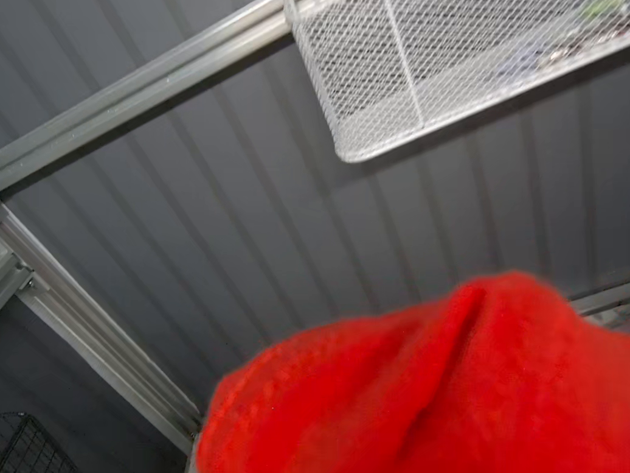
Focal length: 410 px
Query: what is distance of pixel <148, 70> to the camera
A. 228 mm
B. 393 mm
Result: B. 393 mm
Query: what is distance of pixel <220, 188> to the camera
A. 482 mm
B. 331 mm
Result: A. 482 mm
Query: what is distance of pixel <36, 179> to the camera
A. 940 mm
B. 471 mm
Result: B. 471 mm
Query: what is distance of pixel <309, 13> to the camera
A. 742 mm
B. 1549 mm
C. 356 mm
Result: C. 356 mm
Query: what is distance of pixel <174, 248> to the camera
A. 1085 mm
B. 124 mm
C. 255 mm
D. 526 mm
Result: D. 526 mm
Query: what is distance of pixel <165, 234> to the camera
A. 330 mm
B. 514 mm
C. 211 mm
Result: B. 514 mm
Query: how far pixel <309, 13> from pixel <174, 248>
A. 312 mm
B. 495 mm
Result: A. 312 mm
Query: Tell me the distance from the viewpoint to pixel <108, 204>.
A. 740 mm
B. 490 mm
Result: B. 490 mm
